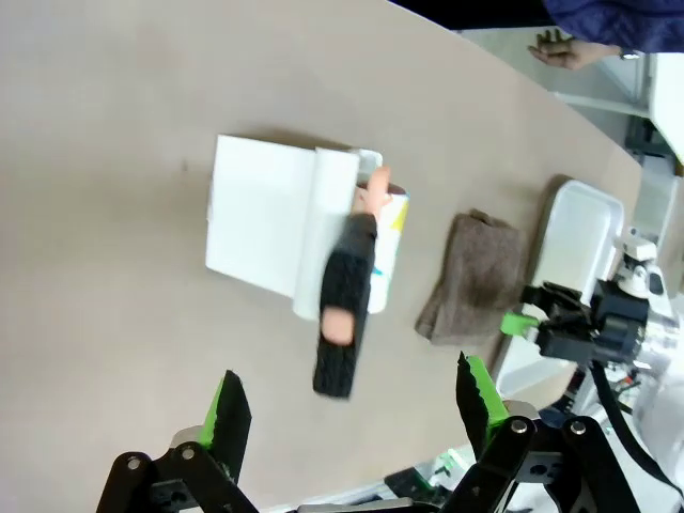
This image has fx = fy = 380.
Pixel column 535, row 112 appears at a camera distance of 41.7 cm.
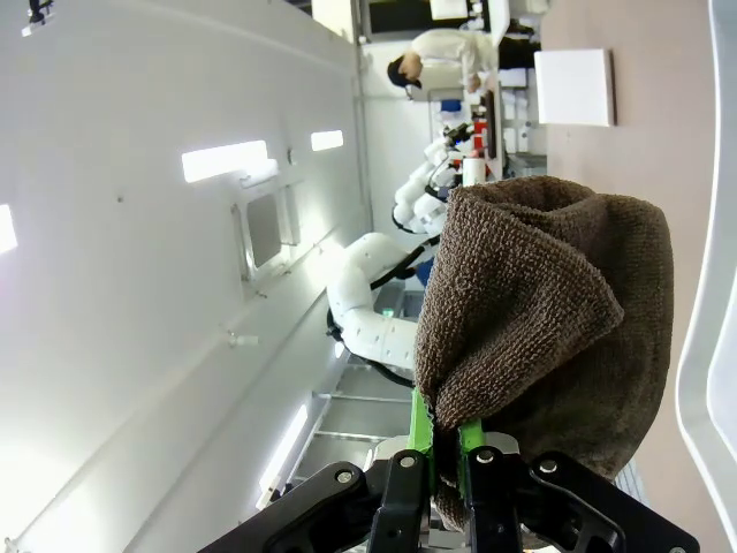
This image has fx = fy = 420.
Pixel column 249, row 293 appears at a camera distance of 289.0 cm.
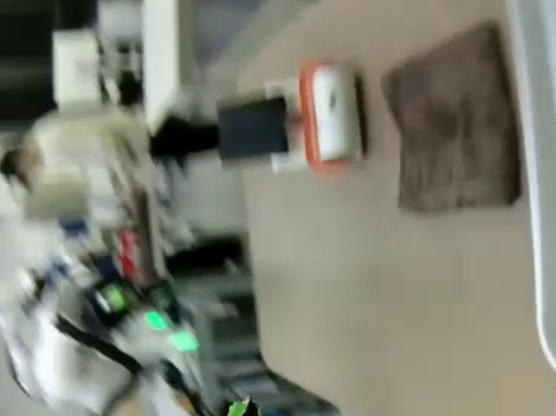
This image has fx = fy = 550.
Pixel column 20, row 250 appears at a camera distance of 520.9 cm.
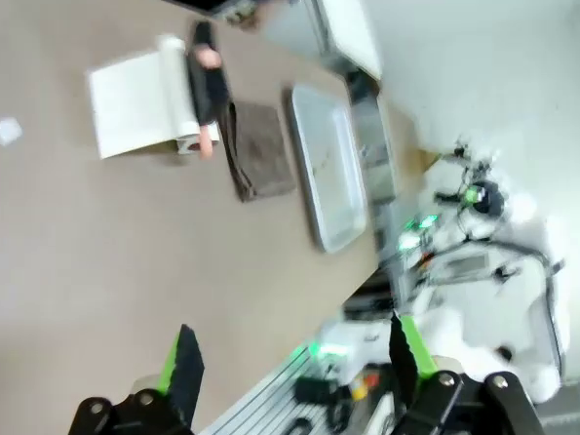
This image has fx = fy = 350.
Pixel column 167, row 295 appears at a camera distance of 38.8 cm.
